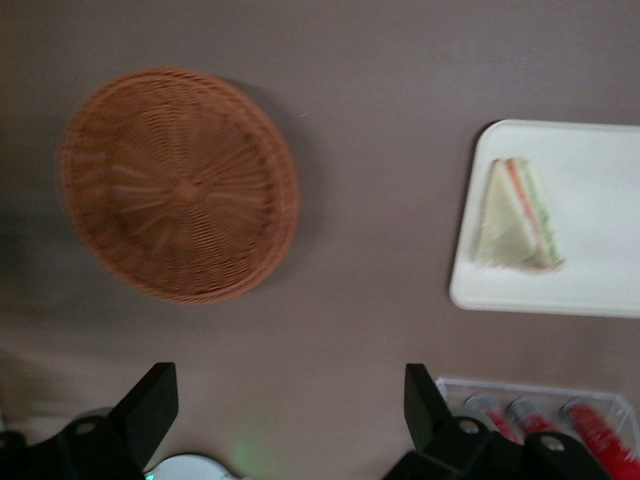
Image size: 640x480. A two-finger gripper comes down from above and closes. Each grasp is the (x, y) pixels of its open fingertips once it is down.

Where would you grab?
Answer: [[529, 249], [557, 272]]

